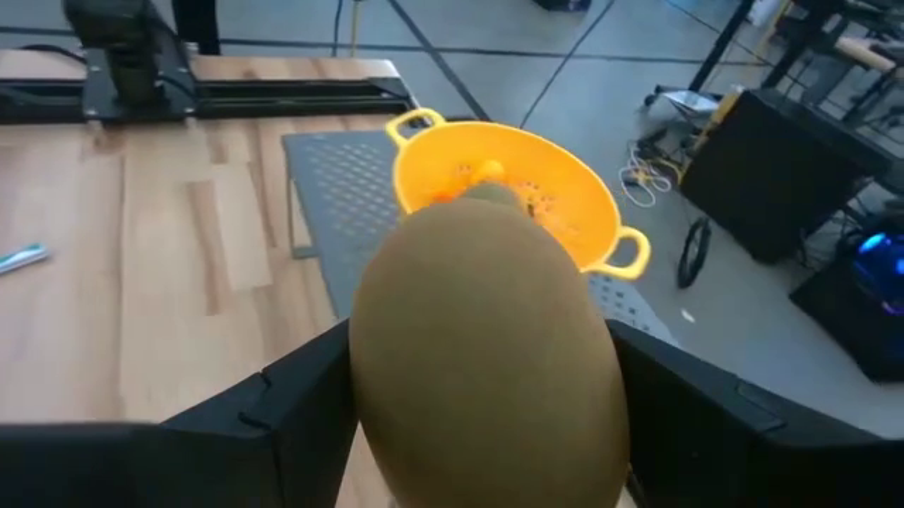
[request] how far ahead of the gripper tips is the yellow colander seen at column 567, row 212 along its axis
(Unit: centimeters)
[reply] 24.1 cm along the approach axis.
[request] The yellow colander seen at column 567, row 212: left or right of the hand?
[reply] Right, I think.
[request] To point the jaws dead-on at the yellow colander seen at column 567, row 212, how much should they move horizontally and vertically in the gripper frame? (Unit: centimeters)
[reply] Shift 7.9 cm to the right and 3.5 cm down.
